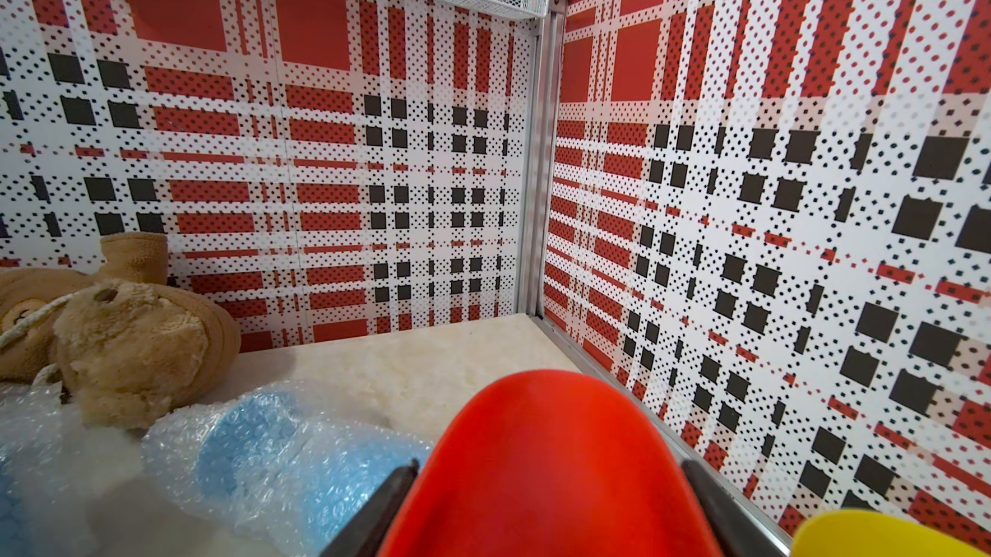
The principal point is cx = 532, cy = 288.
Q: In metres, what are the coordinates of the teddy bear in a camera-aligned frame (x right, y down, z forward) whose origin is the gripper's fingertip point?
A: [-0.336, -0.006, 0.215]
